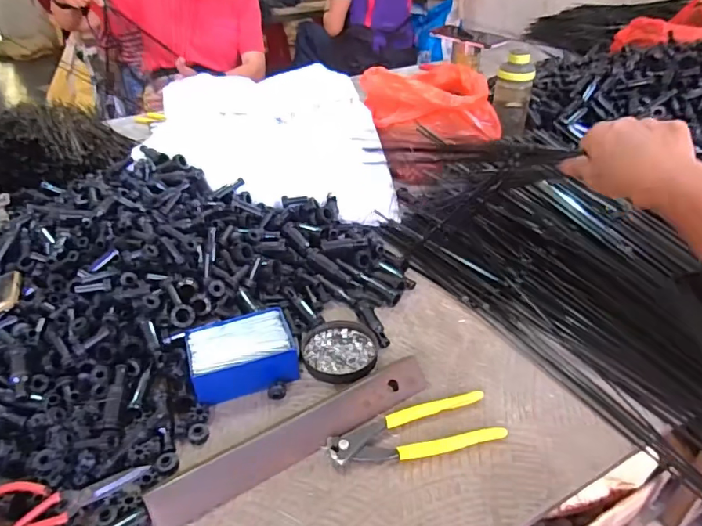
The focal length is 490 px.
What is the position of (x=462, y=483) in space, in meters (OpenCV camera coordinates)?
(0.098, 0.194, 0.436)

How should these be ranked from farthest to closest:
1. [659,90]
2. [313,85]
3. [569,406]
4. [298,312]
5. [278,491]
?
[659,90] → [313,85] → [298,312] → [569,406] → [278,491]

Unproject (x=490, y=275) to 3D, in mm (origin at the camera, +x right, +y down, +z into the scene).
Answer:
(188, 17, 665)

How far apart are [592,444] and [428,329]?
21.3cm

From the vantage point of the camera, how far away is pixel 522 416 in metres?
0.500

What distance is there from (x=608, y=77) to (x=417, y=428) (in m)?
0.917

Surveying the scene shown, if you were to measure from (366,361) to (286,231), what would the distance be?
9.13 inches

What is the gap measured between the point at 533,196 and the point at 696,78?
664 millimetres

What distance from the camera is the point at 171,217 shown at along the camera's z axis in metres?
0.665

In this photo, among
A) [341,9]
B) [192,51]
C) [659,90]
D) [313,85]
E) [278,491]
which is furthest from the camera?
[341,9]

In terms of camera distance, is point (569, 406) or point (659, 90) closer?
point (569, 406)

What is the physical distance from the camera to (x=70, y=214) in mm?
654

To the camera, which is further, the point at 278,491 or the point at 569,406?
the point at 569,406

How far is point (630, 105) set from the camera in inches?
39.26

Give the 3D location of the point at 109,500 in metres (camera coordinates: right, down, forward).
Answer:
(-0.213, 0.210, 0.437)

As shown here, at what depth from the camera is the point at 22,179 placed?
2.897 feet

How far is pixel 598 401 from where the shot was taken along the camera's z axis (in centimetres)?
51.2

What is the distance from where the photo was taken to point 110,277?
1.901 ft

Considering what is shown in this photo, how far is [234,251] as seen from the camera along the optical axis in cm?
62.0

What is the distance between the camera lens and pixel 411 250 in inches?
28.17

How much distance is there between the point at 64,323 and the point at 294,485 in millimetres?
315

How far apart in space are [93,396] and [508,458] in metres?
0.411

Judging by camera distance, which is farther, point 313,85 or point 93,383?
point 313,85
